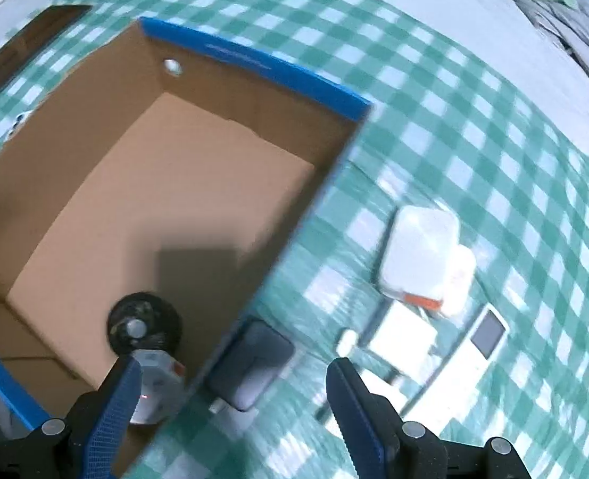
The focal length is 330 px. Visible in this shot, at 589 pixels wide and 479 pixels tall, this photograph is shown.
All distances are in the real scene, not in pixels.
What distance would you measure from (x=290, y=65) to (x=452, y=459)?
24.8 centimetres

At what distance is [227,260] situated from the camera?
28.2 cm

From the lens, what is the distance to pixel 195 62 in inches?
10.64

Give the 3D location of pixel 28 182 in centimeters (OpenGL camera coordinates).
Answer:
(-24.1, 6.4, -22.9)

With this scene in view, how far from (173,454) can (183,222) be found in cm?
21.3

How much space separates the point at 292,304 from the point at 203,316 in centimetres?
7.8

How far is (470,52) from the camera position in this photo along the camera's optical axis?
40.0 cm

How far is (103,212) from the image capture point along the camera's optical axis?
285mm

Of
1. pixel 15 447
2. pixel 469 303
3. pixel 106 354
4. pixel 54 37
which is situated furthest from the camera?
pixel 54 37

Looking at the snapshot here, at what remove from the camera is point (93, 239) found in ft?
0.91

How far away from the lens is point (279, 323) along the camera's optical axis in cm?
27.4

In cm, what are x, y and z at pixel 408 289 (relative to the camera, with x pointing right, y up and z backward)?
(9.7, -3.9, -26.3)

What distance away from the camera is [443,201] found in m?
0.32

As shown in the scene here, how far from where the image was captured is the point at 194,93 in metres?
0.32

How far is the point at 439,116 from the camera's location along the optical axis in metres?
0.35

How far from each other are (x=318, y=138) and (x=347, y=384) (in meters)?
0.23

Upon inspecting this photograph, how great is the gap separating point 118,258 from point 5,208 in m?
0.13

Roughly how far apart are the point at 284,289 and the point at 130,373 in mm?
198

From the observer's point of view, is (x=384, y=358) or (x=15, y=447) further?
(x=384, y=358)

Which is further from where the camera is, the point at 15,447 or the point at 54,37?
the point at 54,37

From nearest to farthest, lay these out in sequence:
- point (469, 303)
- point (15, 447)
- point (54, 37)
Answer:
point (15, 447)
point (469, 303)
point (54, 37)

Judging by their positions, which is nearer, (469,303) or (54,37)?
(469,303)

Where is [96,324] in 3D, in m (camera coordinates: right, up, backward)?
(-0.180, -0.075, -0.253)
